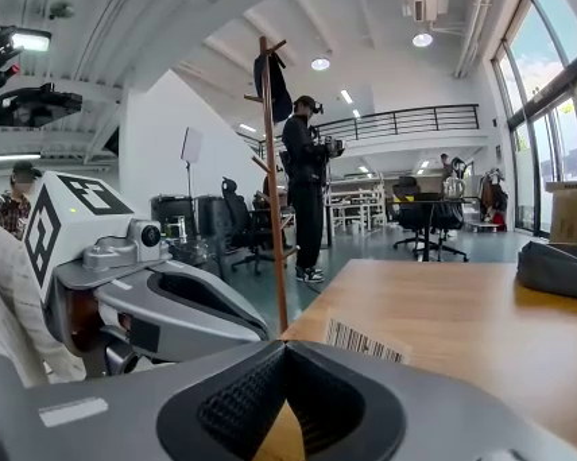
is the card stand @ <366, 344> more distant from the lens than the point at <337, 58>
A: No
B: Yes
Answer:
A: No
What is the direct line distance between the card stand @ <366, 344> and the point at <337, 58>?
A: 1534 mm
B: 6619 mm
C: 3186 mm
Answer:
B: 6619 mm
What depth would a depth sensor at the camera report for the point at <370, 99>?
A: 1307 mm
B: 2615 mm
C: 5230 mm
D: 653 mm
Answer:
C: 5230 mm
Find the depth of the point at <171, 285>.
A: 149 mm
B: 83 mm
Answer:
A: 149 mm
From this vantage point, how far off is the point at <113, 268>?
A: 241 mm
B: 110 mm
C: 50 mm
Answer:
B: 110 mm
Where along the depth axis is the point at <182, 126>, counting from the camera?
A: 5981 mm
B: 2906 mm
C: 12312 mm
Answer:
B: 2906 mm
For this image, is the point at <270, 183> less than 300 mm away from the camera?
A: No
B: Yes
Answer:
A: No
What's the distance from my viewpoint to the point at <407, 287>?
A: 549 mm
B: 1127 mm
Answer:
A: 549 mm
